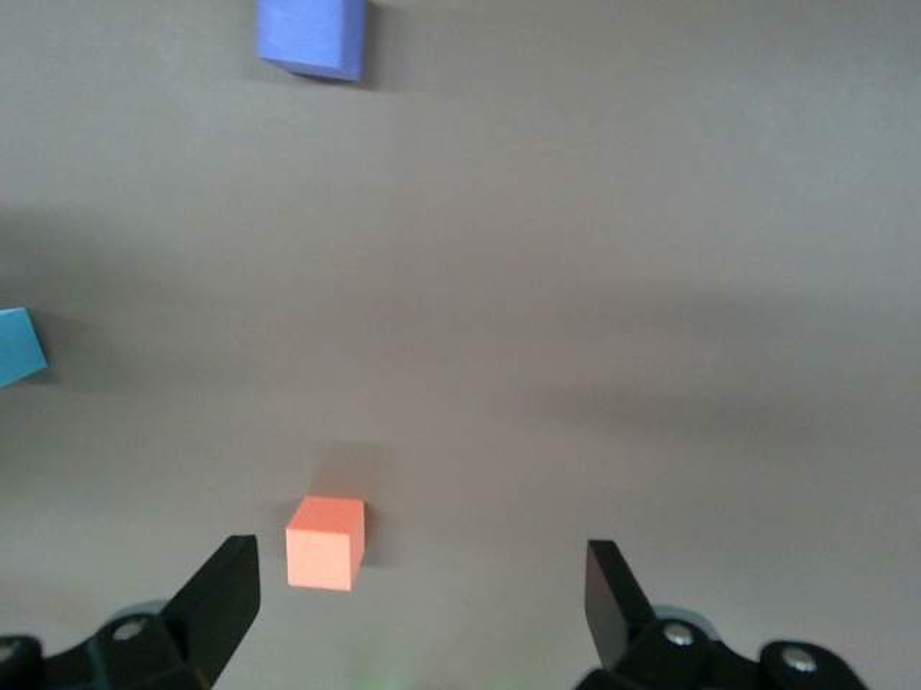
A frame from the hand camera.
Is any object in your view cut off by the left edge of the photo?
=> Yes, a light blue block is.
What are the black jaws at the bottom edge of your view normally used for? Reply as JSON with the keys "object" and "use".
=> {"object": "gripper jaws", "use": "grasping and holding objects"}
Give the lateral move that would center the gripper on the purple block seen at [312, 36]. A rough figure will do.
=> left 9 cm
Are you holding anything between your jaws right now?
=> No, nothing is gripped.
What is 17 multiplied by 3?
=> It's 51.
